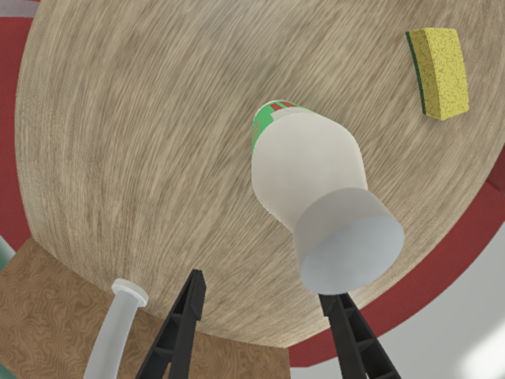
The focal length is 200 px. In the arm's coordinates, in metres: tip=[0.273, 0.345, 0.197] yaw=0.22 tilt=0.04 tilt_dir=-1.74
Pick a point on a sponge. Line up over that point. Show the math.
Sponge: at (434, 74)
Going straight down, the gripper lands at: (257, 170)
Gap right in the image ≈ 0.190 m
Gap up in the image ≈ 0.134 m
Image right, in the arm's axes = (cos(yaw), sin(yaw)) = (cos(0.22), sin(0.22)) = (0.976, 0.218)
Image up, in the arm's axes = (-sin(yaw), cos(yaw)) = (-0.218, 0.976)
Move = gap right * image right + gap up * image up = 0.190 * (0.976, 0.218) + 0.134 * (-0.218, 0.976) = (0.156, 0.172) m
New position = tip + move = (0.273, 0.345) + (0.156, 0.172) = (0.429, 0.517) m
Length of the move = sqrt(0.156^2 + 0.172^2) = 0.232 m
Lined up already (within 0.02 m)? 0.232 >= 0.02, so no
